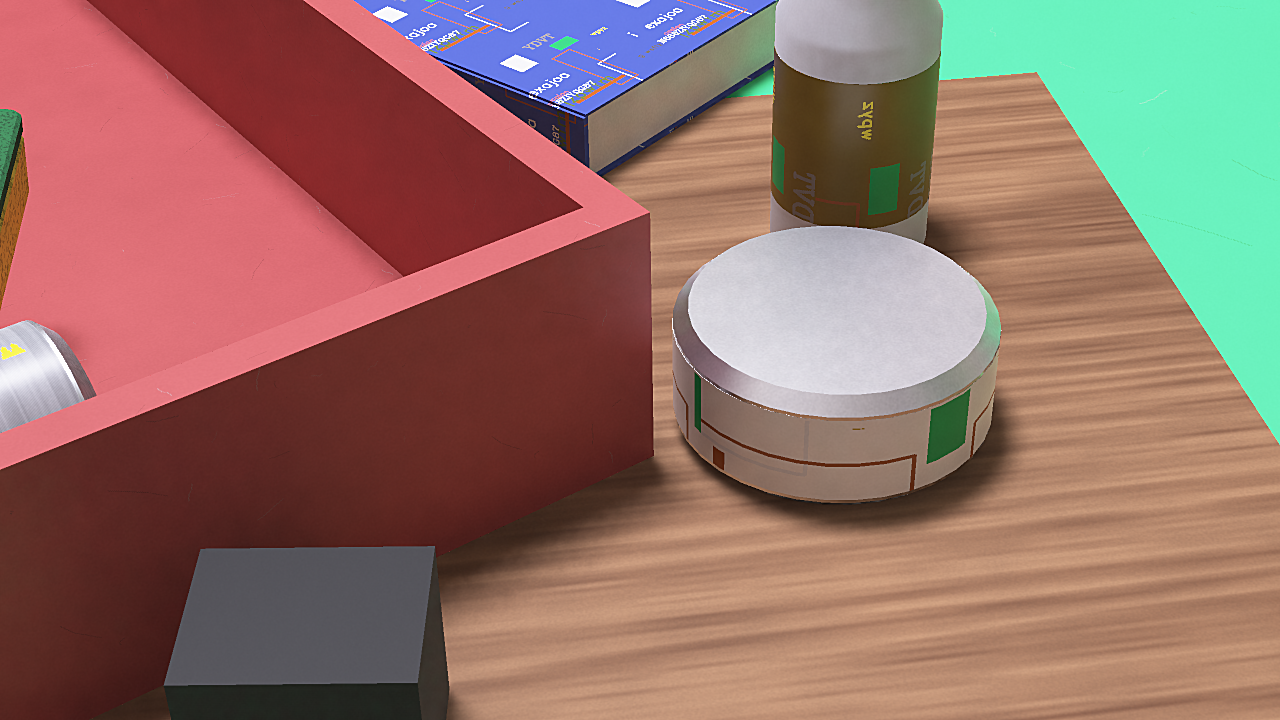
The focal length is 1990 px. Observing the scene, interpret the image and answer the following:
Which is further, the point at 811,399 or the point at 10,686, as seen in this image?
the point at 811,399

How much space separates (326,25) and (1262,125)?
0.310 meters

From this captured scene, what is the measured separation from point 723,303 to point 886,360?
4.7 centimetres

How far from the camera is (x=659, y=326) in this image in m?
0.569

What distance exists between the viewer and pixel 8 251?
51.2 cm

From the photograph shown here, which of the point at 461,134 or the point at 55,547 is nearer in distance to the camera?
the point at 55,547

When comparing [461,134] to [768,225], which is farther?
[768,225]

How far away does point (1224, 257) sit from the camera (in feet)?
1.949

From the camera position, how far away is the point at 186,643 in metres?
0.405

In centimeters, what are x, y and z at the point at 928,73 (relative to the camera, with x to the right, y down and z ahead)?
(8.1, -8.1, 56.1)

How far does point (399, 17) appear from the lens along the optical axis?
674mm

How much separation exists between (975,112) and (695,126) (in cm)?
9.4

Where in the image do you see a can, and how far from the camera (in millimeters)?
[834, 364], 493 millimeters

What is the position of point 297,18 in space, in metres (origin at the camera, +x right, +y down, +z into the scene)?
(-0.100, -0.100, 0.582)

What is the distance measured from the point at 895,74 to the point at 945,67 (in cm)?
14.8

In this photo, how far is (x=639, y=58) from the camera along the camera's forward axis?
647 millimetres

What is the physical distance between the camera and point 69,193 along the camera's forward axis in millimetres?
628

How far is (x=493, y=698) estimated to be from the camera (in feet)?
1.480
